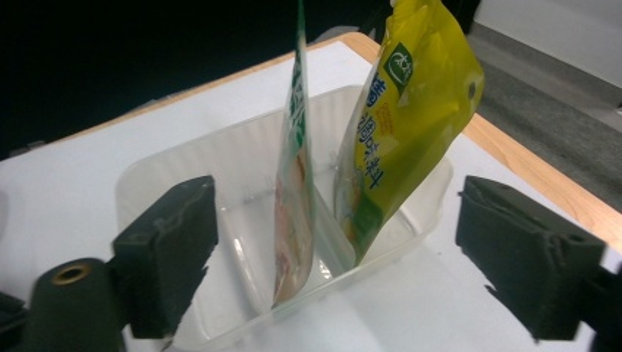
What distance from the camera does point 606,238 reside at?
1.008 ft

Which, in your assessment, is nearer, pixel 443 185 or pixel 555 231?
pixel 555 231

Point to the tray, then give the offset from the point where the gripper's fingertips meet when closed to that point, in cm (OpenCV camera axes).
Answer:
[182, 167], offset (-11.9, -1.3, 16.2)

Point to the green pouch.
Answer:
[294, 176]

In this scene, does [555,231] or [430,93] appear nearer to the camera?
[555,231]

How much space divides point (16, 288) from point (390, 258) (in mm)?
340

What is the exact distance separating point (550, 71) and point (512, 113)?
0.336m

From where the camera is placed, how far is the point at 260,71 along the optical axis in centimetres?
48.2

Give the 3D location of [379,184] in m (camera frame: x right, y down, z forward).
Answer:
(0.042, 0.005, 0.193)

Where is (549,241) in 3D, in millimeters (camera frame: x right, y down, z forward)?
(47, 13, 62)

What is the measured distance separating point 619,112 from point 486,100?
501mm

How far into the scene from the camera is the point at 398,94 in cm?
18.6

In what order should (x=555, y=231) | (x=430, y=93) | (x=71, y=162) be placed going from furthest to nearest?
1. (x=71, y=162)
2. (x=430, y=93)
3. (x=555, y=231)

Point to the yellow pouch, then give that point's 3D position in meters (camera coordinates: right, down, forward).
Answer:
(411, 123), at (0.052, -0.027, 0.165)

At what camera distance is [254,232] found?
312mm

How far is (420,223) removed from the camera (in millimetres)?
299

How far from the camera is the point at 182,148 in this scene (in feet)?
0.866

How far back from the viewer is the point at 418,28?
0.169 metres

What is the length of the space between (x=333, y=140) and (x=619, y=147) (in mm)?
1417

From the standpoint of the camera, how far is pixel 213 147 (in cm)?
27.6
